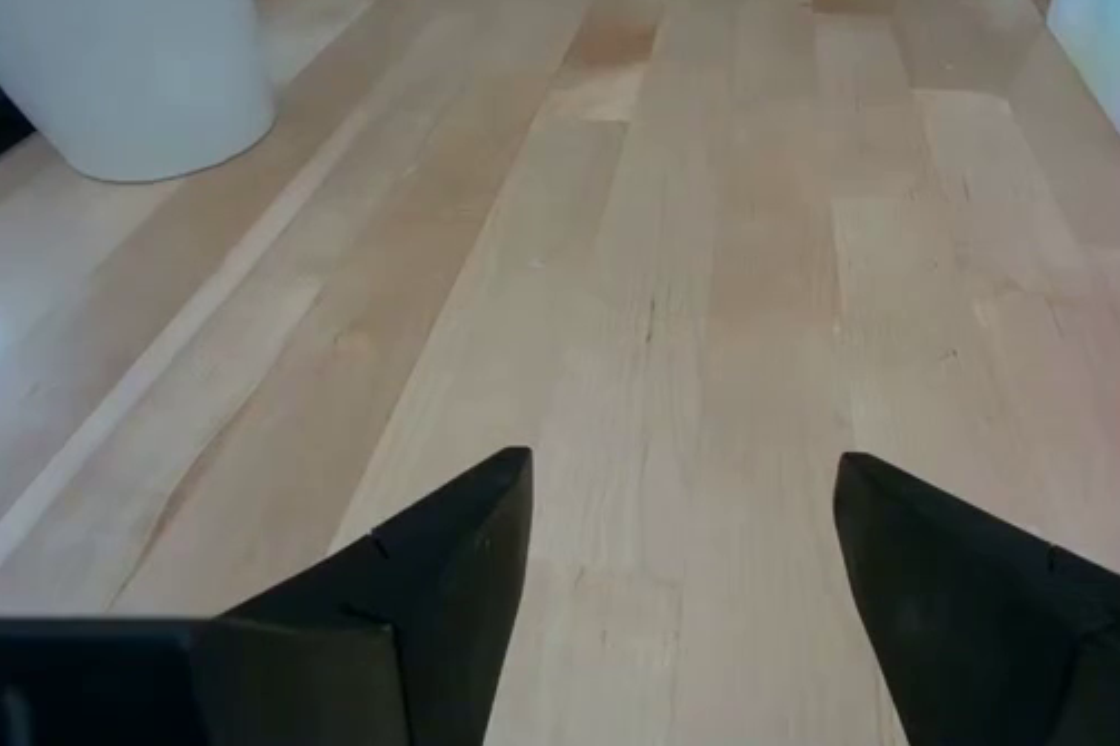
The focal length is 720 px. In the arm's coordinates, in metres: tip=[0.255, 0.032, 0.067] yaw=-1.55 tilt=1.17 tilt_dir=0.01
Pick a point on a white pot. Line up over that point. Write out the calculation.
White pot: pixel (110, 34)
Spot straight below the gripper: (666, 700)
Gap right in the picture: about -0.207 m
Gap up in the picture: about 0.216 m
Picture right, in the arm's axes = (cos(yaw), sin(yaw)) = (cos(-1.55), sin(-1.55)) = (0.021, -1.000)
Picture up, in the arm's axes = (-sin(yaw), cos(yaw)) = (1.000, 0.021)
Move = gap right * picture right + gap up * picture up = -0.207 * (0.021, -1.000) + 0.216 * (1.000, 0.021) = (0.212, 0.212) m
Goal = tip + move = (0.255, 0.032) + (0.212, 0.212) = (0.467, 0.244) m
Distance to move = sqrt(0.212^2 + 0.212^2) = 0.300 m
Lined up to begin with (within 0.02 m)? 0.300 >= 0.02, so no
